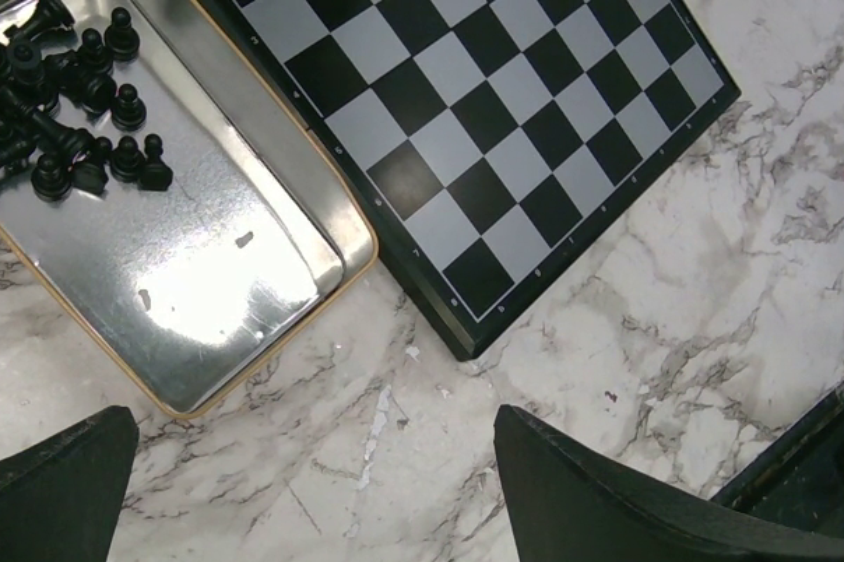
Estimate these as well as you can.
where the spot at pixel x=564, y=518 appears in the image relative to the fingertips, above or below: below
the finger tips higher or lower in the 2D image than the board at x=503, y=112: lower
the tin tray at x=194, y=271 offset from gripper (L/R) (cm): 6.0 to the left
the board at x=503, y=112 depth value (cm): 33.3
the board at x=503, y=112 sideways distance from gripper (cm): 9.8 to the right
